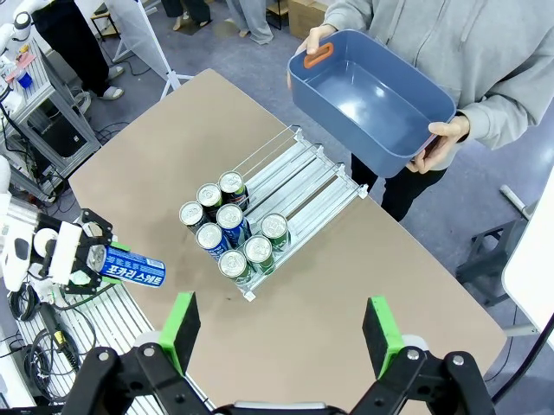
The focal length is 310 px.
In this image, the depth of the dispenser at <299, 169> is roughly 774 mm.
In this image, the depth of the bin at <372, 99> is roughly 587 mm.
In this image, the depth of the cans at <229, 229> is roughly 585 mm.
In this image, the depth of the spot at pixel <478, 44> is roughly 409 mm.
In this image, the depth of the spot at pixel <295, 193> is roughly 750 mm.
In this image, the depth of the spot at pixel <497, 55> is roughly 400 mm.
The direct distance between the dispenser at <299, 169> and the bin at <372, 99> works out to 263 mm.
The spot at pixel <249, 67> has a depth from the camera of 2078 mm.
